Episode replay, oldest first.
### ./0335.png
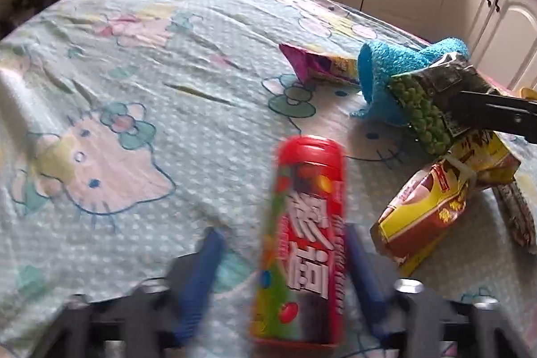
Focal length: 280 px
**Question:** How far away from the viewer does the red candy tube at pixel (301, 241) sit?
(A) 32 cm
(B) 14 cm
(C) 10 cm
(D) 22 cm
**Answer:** C

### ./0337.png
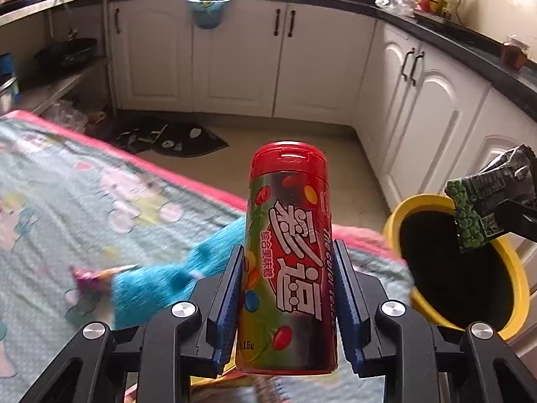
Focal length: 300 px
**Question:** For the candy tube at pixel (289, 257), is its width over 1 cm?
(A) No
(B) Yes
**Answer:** B

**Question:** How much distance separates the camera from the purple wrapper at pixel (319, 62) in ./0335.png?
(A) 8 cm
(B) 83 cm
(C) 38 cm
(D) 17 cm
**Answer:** D

